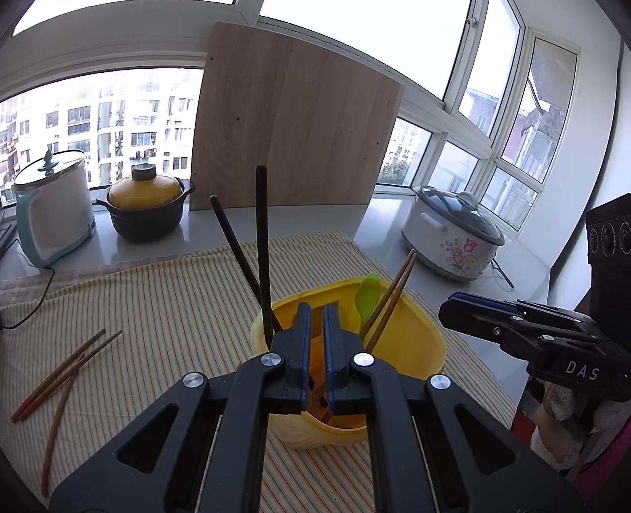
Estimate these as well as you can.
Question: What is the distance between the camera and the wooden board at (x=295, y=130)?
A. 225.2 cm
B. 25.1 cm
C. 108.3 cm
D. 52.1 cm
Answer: D

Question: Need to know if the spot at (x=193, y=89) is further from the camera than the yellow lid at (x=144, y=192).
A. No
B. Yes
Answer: B

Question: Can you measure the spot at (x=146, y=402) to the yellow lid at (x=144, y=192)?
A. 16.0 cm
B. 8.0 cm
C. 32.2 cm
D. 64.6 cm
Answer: C

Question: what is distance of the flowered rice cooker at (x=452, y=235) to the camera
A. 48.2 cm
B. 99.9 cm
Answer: A

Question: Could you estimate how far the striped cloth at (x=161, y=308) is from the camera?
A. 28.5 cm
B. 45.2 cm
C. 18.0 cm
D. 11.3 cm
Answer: A

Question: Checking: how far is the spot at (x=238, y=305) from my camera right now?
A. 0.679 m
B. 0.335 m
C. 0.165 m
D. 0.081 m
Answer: B

